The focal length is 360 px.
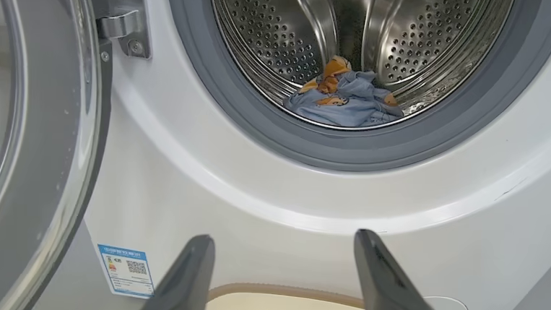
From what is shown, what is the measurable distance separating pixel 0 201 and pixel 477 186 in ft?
1.279

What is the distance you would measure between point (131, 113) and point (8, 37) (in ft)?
0.515

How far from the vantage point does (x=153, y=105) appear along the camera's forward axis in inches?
13.69

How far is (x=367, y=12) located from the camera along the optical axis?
1.935ft

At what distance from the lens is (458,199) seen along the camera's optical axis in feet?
1.180

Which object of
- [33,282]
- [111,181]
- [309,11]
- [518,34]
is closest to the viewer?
[33,282]

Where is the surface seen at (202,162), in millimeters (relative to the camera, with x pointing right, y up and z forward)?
(-78, -9, 378)

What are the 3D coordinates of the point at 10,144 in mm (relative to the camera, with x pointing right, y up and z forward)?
(-148, 6, 201)

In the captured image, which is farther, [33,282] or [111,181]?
[111,181]

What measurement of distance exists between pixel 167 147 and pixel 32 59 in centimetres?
17.8

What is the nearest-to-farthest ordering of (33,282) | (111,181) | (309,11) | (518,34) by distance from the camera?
1. (33,282)
2. (518,34)
3. (111,181)
4. (309,11)

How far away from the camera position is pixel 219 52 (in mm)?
326

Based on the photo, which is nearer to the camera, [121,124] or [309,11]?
[121,124]

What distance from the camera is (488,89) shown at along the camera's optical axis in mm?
305

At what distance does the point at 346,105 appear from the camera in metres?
0.475

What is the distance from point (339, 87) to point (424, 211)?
0.655ft

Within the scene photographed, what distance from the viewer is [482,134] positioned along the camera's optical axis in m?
0.325

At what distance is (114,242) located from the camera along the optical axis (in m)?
0.446

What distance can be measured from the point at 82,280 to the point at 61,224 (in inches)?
18.01

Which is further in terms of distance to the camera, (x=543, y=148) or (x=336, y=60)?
(x=336, y=60)

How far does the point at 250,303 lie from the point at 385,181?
0.731ft

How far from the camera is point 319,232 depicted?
39.3 centimetres

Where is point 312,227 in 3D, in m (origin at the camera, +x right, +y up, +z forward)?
(0.041, -0.083, 0.394)
